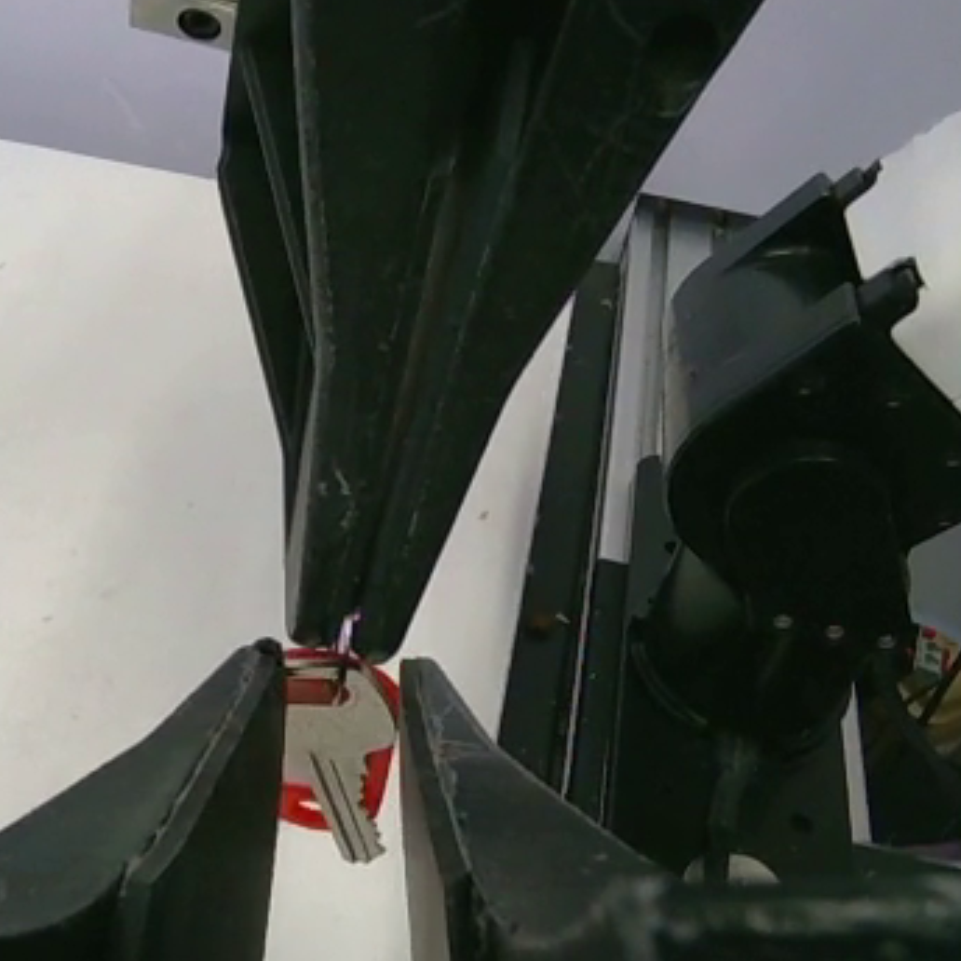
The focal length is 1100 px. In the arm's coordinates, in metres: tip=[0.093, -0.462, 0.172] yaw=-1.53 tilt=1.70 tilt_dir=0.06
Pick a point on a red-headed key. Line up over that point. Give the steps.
Red-headed key: at (336, 766)
Where the gripper would land: (334, 675)
Gap right in the picture ≈ 0.002 m
Gap up in the picture ≈ -0.007 m
Picture right, in the arm's axes = (cos(yaw), sin(yaw)) = (cos(-1.53), sin(-1.53)) = (0.041, -0.999)
Picture up, in the arm's axes = (-sin(yaw), cos(yaw)) = (0.999, 0.041)
Move = gap right × picture right + gap up × picture up = 0.002 × (0.041, -0.999) + (-0.007) × (0.999, 0.041) = (-0.007, -0.002) m
Goal = tip + move = (0.093, -0.462) + (-0.007, -0.002) = (0.086, -0.464) m
Length of the move = √((-0.007)² + (-0.002)²) = 0.007 m
Already lined up (within 0.02 m)? 0.007 < 0.02, so yes
